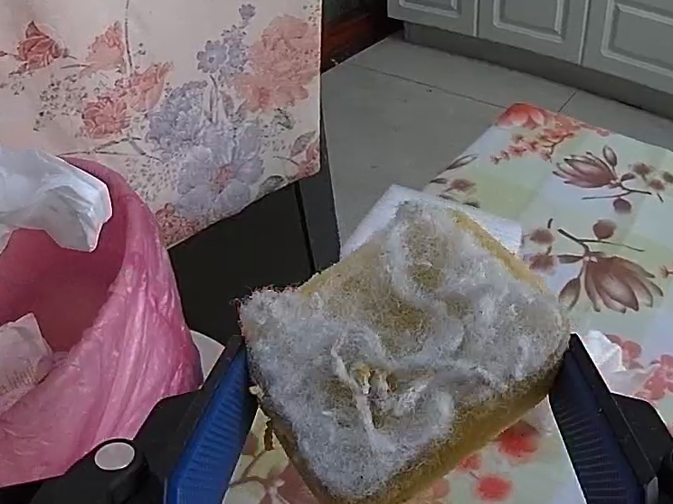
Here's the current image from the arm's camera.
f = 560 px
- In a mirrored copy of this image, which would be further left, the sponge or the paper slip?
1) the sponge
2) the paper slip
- 1)
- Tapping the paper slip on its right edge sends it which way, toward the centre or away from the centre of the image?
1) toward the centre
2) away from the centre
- 2)
